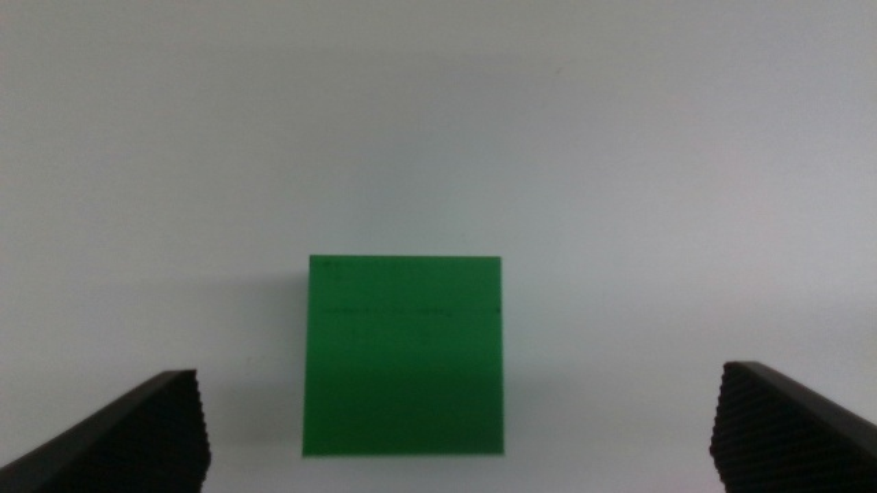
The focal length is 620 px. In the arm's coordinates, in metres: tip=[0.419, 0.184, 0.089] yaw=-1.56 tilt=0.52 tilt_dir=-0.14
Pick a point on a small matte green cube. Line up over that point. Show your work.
Small matte green cube: at (403, 374)
Where the gripper would land: (454, 405)
Gap right in the image ≈ -0.012 m
Gap up in the image ≈ 0.007 m
Image right, in the arm's axes = (cos(yaw), sin(yaw)) = (cos(-1.56), sin(-1.56)) = (0.011, -1.000)
Image up, in the arm's axes = (-sin(yaw), cos(yaw)) = (1.000, 0.011)
Move = gap right · image right + gap up · image up = -0.012 · (0.011, -1.000) + 0.007 · (1.000, 0.011) = (0.007, 0.012) m
New position = tip + move = (0.419, 0.184) + (0.007, 0.012) = (0.426, 0.196) m
Length of the move = √(0.007² + 0.012²) = 0.014 m
Lined up to begin with (within 0.02 m)? 0.014 < 0.02, so yes
